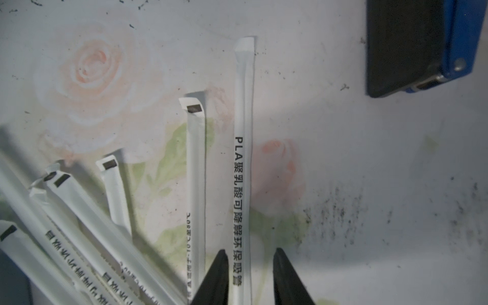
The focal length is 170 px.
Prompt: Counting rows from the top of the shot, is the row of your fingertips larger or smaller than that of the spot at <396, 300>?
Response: Smaller.

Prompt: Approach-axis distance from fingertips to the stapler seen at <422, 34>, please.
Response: 4.6 cm.

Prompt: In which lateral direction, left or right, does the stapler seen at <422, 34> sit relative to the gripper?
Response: Right.

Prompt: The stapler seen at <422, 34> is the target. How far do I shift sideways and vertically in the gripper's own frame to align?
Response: 9.2 cm right, then 10.2 cm up.

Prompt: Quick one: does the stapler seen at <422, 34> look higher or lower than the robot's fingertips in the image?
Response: Higher.

